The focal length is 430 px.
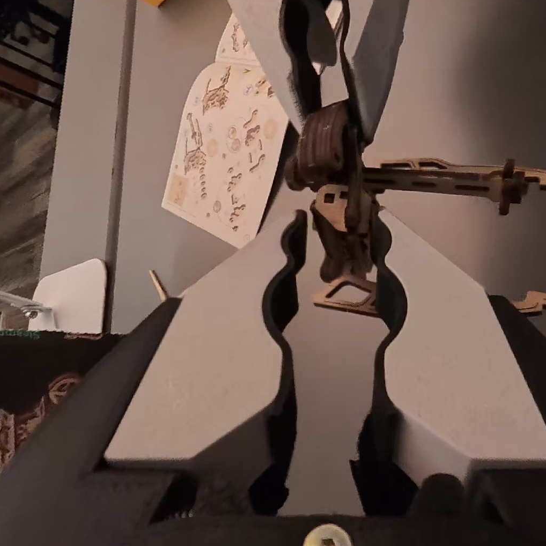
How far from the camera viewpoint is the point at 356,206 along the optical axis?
0.13 metres

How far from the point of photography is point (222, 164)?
0.38 m

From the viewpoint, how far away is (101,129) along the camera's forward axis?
1.852 feet

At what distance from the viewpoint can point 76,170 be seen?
592mm

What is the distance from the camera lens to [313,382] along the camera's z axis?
28.9 cm

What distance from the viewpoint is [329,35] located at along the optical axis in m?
0.18

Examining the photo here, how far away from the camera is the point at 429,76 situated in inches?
10.23

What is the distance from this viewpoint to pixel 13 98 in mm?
2875

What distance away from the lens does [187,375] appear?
0.267 ft
